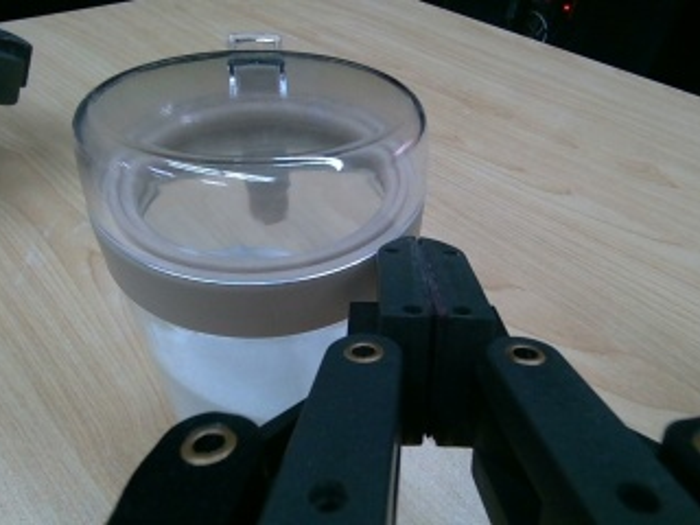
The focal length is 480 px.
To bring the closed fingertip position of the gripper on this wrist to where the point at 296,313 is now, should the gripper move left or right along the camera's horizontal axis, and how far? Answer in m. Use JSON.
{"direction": "left", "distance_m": 0.027}

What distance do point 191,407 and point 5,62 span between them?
0.175 m

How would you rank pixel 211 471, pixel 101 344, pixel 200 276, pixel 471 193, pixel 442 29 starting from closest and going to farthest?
pixel 211 471
pixel 200 276
pixel 101 344
pixel 471 193
pixel 442 29

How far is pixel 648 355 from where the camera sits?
194 millimetres

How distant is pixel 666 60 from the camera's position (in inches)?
51.48

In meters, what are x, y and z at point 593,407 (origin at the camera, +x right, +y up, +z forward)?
(0.031, -0.019, 0.059)

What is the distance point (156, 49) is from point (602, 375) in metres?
0.402

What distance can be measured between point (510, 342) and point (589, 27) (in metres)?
1.817

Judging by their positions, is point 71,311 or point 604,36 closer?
point 71,311

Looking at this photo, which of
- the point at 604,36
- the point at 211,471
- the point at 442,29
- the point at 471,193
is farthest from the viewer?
the point at 604,36

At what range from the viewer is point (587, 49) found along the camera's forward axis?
1.538 m

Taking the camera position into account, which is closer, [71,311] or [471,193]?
[71,311]

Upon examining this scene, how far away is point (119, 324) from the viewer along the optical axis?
0.644 feet

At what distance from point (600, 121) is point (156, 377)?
0.348 m

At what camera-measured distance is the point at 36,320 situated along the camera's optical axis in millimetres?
196

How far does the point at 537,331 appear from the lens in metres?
0.202

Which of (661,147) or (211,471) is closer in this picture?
(211,471)

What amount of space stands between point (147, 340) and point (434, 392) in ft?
0.469

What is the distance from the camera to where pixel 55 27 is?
422 millimetres

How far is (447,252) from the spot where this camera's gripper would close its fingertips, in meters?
0.012

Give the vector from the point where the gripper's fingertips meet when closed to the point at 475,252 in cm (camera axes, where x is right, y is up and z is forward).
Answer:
(4.8, 1.1, 12.4)

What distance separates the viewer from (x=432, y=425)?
0.083 m

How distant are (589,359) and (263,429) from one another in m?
0.168

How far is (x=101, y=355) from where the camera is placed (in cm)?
18.5

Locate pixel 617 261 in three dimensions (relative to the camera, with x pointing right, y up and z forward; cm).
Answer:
(13.8, 0.1, 23.7)

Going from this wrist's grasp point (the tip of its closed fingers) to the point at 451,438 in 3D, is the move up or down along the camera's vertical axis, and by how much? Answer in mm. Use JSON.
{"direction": "down", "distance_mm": 24}

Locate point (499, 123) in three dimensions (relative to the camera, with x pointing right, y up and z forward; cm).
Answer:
(10.9, 10.1, 33.8)
